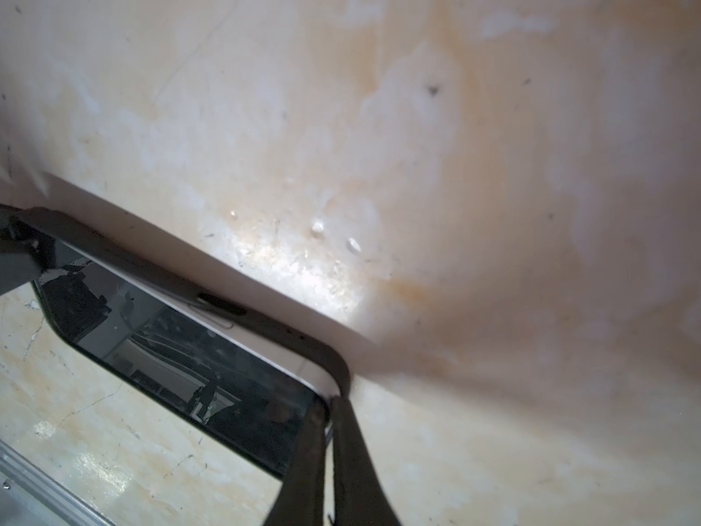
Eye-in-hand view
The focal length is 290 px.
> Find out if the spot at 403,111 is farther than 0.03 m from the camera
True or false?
True.
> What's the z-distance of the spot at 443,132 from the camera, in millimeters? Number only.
69
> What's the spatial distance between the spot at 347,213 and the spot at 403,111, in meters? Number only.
0.028
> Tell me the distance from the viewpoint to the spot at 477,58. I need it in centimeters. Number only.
6.2
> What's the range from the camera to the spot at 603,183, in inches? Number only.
2.6
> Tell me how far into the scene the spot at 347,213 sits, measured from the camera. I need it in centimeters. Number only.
8.3
